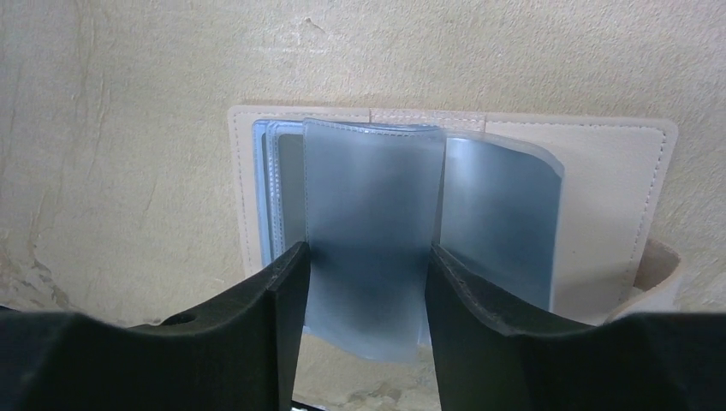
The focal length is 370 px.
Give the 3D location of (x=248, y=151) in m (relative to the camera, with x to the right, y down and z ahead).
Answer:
(-0.052, -0.026, 0.158)

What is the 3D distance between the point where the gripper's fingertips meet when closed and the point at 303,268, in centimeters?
3.0

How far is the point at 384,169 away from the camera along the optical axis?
129mm

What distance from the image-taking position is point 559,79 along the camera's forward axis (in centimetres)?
12.7

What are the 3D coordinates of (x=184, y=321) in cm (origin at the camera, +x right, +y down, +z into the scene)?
(-3.6, 2.1, 7.2)

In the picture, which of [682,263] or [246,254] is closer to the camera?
[682,263]

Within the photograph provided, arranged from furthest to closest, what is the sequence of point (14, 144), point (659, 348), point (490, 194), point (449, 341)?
point (14, 144) > point (490, 194) > point (449, 341) > point (659, 348)

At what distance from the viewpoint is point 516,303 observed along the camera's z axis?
0.087 m

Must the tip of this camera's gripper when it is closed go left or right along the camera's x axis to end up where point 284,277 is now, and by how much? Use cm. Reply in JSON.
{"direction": "left", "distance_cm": 2.2}

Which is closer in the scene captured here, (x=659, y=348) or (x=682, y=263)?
(x=659, y=348)

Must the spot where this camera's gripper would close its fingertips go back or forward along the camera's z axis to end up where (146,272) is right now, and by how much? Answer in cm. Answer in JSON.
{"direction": "forward", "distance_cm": 4.1}

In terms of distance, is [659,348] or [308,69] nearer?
[659,348]

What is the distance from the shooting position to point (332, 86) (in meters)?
0.143

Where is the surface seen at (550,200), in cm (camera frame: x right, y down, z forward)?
(6.6, -0.4, 13.5)

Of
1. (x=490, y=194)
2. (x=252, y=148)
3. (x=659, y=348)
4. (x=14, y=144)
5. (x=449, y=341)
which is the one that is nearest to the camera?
(x=659, y=348)

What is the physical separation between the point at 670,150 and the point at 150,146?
8.18 inches

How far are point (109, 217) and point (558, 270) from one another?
21.0 cm

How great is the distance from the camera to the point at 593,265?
0.478 ft

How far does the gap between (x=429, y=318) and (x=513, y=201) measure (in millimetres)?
52

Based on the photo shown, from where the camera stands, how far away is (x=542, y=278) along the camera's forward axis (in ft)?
0.467

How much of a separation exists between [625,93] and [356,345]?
0.137 m

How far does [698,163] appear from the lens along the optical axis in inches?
5.02

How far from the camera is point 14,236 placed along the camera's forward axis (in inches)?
7.91

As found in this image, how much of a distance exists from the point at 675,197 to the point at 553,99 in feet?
0.187

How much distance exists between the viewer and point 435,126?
0.140 metres

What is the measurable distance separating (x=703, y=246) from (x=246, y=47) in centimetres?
18.8

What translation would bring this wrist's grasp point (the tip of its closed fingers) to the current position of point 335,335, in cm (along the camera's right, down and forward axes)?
(-1.3, 3.7, 0.7)
